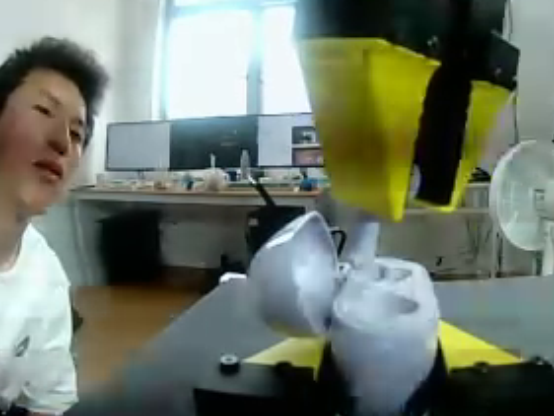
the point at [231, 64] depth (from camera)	307.1 centimeters
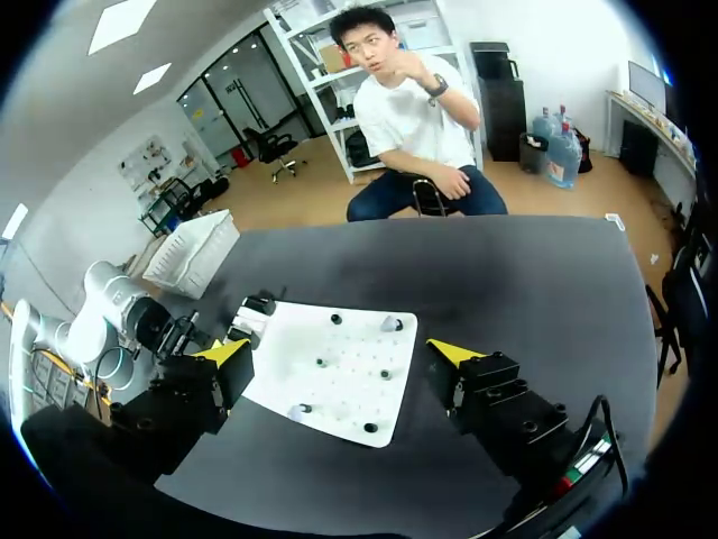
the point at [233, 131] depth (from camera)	374.0 centimeters
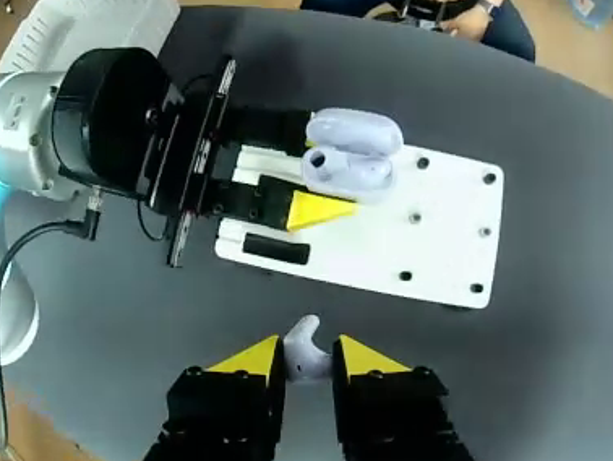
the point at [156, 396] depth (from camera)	34.9 centimeters
